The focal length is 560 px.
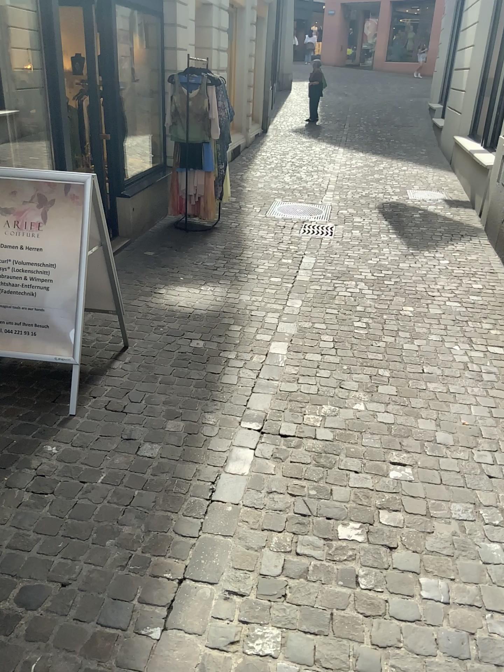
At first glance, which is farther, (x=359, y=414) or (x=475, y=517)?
(x=359, y=414)

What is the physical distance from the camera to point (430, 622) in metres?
1.75

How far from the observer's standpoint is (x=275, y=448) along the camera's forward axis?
8.41ft

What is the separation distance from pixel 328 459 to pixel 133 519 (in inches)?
35.2

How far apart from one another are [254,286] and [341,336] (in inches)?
42.9

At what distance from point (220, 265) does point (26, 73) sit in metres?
2.09

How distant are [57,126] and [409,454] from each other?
341 cm

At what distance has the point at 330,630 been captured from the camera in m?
1.71

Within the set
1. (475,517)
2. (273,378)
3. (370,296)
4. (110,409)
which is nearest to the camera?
(475,517)

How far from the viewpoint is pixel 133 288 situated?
439 centimetres

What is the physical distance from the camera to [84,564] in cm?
190

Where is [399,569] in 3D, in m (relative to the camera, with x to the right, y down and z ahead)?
(0.51, 0.84, 1.94)

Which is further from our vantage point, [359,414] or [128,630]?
[359,414]

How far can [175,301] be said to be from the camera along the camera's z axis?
420 cm

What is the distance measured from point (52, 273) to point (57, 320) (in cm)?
23

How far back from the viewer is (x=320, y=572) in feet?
6.28

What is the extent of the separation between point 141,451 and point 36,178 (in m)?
1.38

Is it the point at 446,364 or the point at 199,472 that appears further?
the point at 446,364

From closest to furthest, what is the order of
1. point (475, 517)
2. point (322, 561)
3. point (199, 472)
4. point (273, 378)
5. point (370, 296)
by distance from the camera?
point (322, 561), point (475, 517), point (199, 472), point (273, 378), point (370, 296)

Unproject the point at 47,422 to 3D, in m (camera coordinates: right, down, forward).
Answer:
(-0.97, 0.45, 2.66)

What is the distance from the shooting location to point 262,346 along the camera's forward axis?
357 centimetres

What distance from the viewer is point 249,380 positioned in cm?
316

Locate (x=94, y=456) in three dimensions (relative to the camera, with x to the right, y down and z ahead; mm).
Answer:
(-686, 561, 2443)
